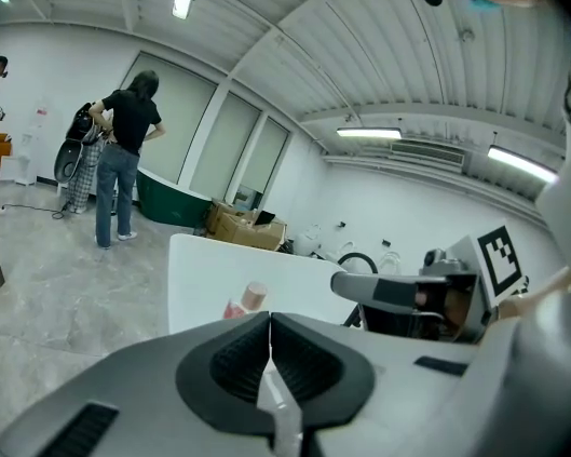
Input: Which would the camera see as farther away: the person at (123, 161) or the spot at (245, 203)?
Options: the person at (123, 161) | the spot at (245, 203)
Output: the spot at (245, 203)
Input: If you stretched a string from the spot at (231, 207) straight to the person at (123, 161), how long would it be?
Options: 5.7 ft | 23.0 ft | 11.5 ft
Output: 5.7 ft
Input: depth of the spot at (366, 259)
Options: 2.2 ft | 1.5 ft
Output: 2.2 ft
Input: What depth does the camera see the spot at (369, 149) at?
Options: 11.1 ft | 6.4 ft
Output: 11.1 ft
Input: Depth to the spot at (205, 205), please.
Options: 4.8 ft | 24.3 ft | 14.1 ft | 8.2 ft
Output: 8.2 ft
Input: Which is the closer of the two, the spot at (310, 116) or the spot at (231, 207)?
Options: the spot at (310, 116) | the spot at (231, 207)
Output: the spot at (231, 207)
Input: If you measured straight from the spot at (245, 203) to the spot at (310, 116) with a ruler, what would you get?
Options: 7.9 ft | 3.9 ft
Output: 7.9 ft
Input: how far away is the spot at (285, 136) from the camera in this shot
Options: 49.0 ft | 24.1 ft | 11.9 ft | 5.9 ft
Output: 11.9 ft
